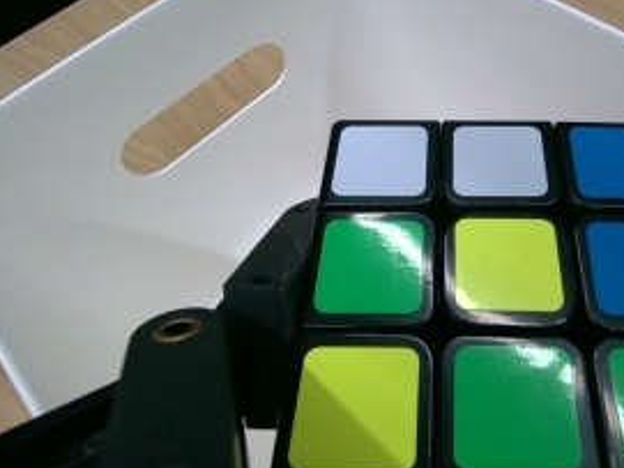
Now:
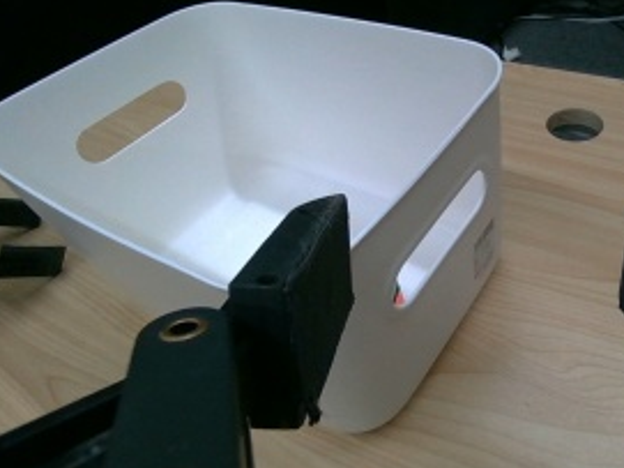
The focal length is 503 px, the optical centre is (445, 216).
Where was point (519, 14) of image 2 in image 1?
out of view
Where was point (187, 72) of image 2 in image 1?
[292, 29]
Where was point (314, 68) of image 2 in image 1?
[505, 72]
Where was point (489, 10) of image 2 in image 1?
out of view
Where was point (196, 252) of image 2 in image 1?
hidden
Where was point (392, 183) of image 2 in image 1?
hidden
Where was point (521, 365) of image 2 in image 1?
out of view
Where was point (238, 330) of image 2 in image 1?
on the gripper
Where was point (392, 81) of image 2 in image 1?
out of view
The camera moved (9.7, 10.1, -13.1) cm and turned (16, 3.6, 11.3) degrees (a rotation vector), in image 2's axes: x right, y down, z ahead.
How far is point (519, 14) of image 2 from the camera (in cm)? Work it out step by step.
In image 1: out of view, so can't triangulate
Depth ~ 197.6 cm
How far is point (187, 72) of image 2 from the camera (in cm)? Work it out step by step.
In image 1: (292, 29)
Lens distortion: small
Without the rotation = (292, 29) rotated by (-16, -3.6, -11.3) degrees = (247, 209)
Shift in y = 209 - 72 = 137 px
Pixels from centre = 209 - 216 = -7 px
Depth = (focal length * move down - pixels from centre * move ahead) / shift = (503 * 10.1 - (-7) * (-13.1)) / 137 = (5080.3 - 91.7) / 137 = 4988.6 / 137 = 36.4 cm
